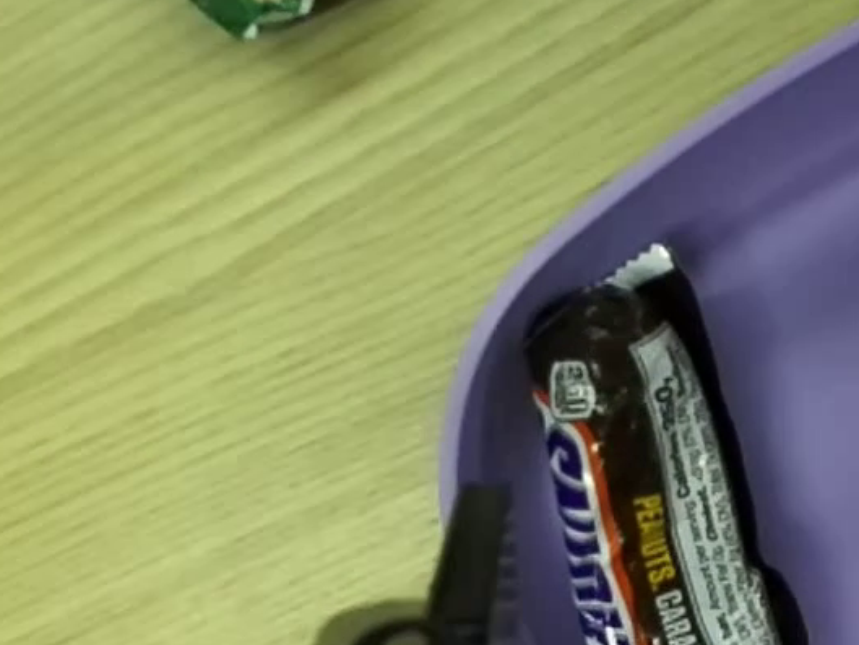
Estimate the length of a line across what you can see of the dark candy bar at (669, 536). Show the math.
True size ≈ 3.3 cm
Opposite edges: (571, 568), (741, 513)
Apparent size = √((741 − 571)² + (568 − 513)²) = 179 px
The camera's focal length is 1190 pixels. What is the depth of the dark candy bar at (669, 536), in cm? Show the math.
Distance = focal length × true size / apparent size = 1190 × 3.3 / 179 = 21.9 cm
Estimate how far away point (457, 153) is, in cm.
24.4
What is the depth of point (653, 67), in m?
0.238
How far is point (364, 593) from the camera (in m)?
0.256
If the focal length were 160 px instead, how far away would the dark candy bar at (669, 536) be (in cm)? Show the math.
Distance = focal length × true size / apparent size = 160 × 3.3 / 179 = 2.9 cm
